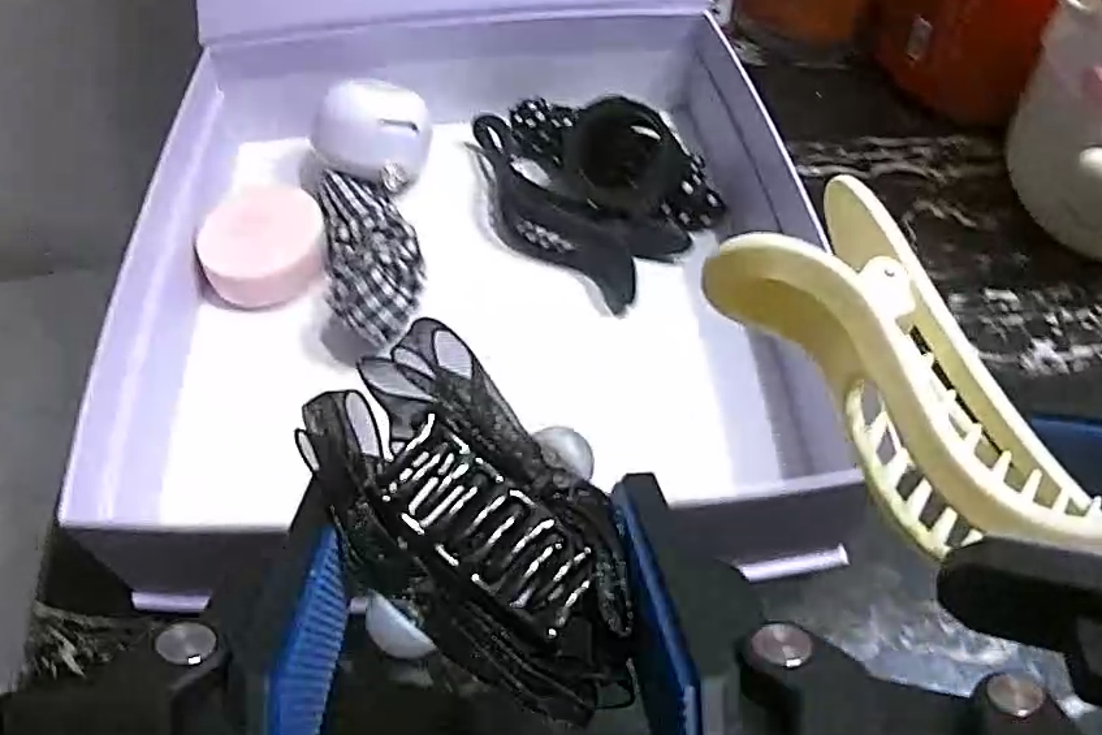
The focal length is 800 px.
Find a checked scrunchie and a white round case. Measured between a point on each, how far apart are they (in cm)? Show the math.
Checked scrunchie: at (368, 251), depth ≈ 28.0 cm
White round case: at (372, 121), depth ≈ 30.4 cm
Gap in the image plane ≈ 5.1 cm
Depth gap = 30.4 - 28.0 = 2.4 cm
Distance = √(gap in the image plane² + depth gap²) = √(5.1² + 2.4²) = 5.6 cm
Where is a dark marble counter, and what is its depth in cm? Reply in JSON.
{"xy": [1007, 289], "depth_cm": 28.7}
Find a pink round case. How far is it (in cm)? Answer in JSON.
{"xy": [258, 247], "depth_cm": 29.0}
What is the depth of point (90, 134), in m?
0.644
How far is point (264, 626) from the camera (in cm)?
8.0
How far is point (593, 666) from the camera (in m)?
0.096
